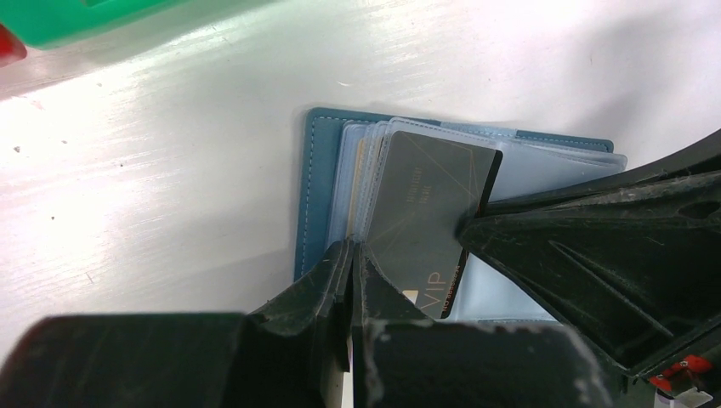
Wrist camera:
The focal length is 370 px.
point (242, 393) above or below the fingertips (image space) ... below
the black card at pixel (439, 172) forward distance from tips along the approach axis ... 2.6 cm
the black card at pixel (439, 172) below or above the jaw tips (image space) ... above
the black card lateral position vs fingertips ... right: 3.5 cm
